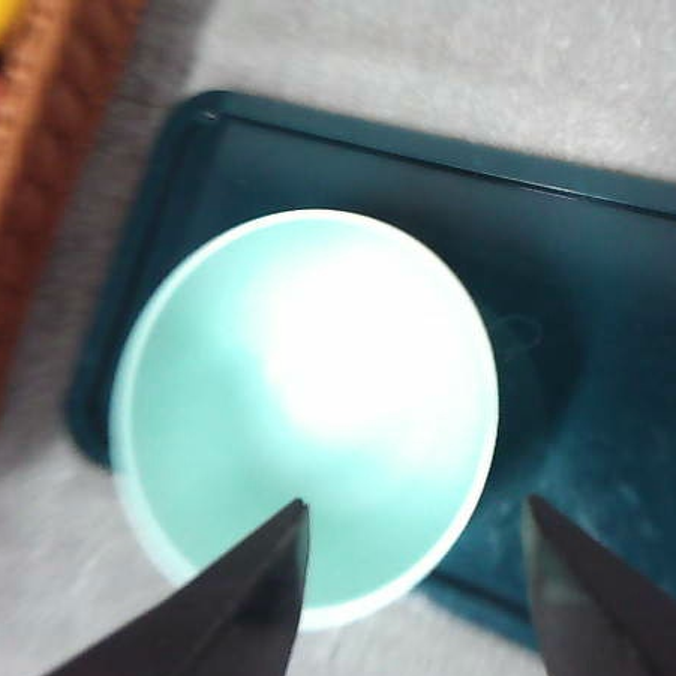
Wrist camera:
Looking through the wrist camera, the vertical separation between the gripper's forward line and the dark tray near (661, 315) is 0.3 cm up.
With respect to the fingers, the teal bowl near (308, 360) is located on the left.
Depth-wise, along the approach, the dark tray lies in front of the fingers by 11.4 cm.
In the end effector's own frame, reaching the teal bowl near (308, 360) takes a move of 4.0 cm left, 2.1 cm down and 13.4 cm forward.
